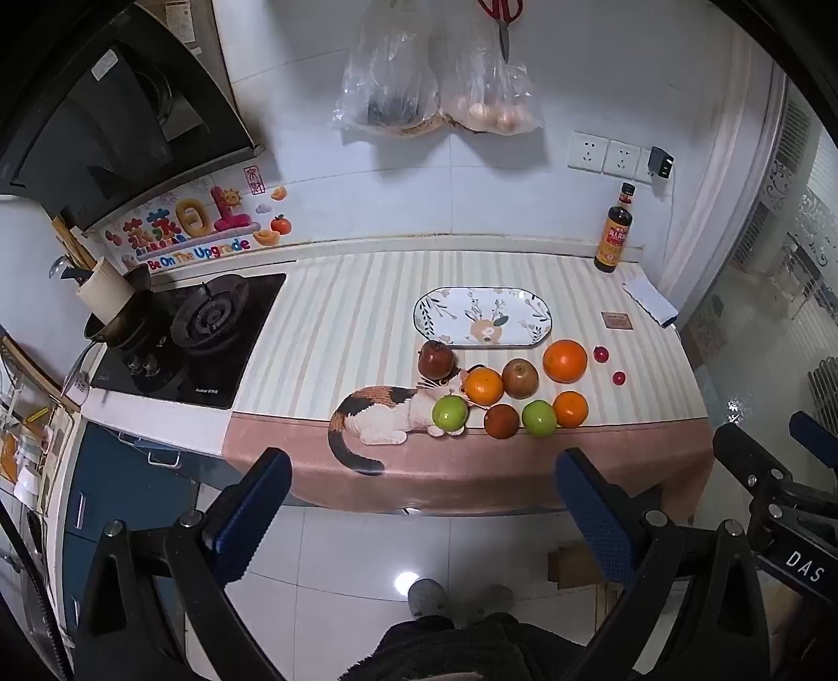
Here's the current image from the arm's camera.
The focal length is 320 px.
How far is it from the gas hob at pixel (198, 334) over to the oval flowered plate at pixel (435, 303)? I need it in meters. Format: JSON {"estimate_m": 0.590}
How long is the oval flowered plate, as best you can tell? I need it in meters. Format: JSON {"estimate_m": 0.284}
